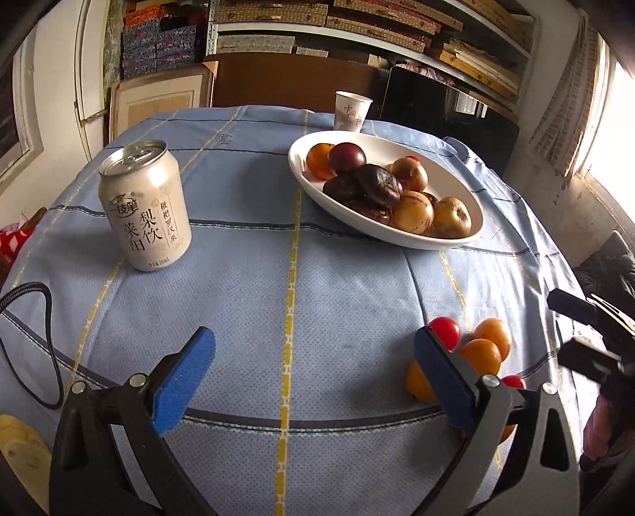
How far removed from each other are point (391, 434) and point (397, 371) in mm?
45

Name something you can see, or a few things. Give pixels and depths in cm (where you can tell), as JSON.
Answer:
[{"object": "white drink can", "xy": [145, 206], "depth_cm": 12.5}, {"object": "black cable", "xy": [48, 318]}]

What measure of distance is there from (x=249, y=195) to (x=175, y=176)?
11.3cm

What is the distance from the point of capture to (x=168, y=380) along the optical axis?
6.7cm

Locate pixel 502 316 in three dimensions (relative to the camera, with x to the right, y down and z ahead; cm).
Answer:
(19.6, 5.7, 19.4)

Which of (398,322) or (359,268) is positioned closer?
(398,322)

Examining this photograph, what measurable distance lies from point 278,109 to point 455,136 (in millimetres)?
1128

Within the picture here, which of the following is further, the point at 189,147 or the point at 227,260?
the point at 189,147

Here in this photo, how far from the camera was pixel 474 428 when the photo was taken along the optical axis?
1.78 inches

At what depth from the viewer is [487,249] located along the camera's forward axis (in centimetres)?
26.5

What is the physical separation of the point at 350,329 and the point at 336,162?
152 mm

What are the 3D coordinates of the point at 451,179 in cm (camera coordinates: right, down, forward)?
(21.0, -12.6, 31.6)

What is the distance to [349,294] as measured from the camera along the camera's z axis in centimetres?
18.4

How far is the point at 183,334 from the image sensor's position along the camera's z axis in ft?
0.463

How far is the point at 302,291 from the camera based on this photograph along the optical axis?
7.06 inches

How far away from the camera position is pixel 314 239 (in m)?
0.217

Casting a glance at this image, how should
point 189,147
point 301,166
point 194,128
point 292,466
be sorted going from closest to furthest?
1. point 292,466
2. point 301,166
3. point 189,147
4. point 194,128

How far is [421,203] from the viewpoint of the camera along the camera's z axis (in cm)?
21.0
